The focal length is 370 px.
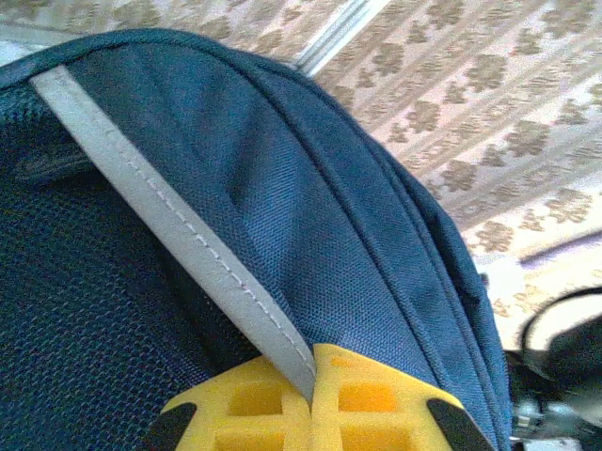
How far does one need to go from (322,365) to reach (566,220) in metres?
0.739

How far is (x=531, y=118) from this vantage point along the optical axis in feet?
2.099

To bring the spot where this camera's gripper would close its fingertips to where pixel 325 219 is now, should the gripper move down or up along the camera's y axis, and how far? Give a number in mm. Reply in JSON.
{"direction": "up", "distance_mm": 36}

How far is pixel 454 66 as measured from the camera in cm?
68.7

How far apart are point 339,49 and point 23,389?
85.6 centimetres

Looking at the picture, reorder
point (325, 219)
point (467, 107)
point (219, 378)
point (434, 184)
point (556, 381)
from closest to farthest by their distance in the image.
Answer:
1. point (219, 378)
2. point (325, 219)
3. point (556, 381)
4. point (467, 107)
5. point (434, 184)

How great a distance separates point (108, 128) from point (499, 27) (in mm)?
746

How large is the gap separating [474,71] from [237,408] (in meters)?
0.757

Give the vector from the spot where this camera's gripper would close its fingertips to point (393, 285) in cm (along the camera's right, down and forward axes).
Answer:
(2.4, -1.7, 1.1)

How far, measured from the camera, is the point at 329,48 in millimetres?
808

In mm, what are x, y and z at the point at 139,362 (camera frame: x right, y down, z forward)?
(-40, 33, 88)

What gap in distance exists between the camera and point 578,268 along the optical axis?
655 millimetres

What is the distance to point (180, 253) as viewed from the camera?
0.243 feet

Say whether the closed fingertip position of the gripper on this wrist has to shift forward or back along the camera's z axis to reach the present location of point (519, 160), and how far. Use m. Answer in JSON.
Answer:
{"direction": "forward", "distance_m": 0.572}

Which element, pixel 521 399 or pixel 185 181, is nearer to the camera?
pixel 185 181

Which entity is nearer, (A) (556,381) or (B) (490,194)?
(A) (556,381)

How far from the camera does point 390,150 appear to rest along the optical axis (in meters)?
0.804

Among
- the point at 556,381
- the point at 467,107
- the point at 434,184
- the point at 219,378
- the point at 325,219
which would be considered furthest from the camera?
the point at 434,184

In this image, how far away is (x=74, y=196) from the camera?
0.093 metres

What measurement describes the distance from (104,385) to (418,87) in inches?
30.48

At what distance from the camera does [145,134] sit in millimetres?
82

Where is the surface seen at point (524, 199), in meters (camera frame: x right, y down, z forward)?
(0.411, -0.049, 0.678)

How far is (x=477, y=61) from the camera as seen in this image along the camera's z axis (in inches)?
26.15

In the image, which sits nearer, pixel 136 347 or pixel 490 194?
pixel 136 347

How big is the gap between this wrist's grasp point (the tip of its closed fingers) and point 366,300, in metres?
0.021

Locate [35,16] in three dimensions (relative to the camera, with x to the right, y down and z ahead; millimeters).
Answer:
(-317, -247, 428)

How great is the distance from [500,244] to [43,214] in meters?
0.779
